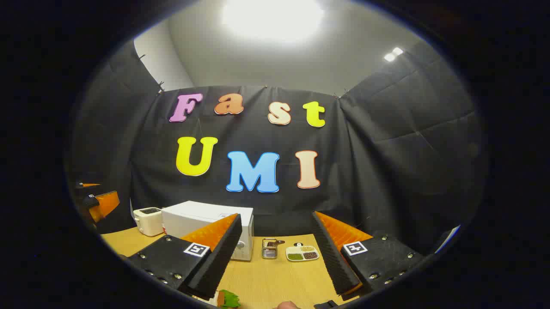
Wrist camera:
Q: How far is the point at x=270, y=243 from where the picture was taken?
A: 53.4 centimetres from the camera.
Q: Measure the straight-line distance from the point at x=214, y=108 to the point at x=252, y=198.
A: I get 80.8 centimetres.
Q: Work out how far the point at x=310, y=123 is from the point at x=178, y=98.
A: Best guess: 119.3 centimetres.
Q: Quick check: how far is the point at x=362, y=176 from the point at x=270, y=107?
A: I get 88.1 centimetres.
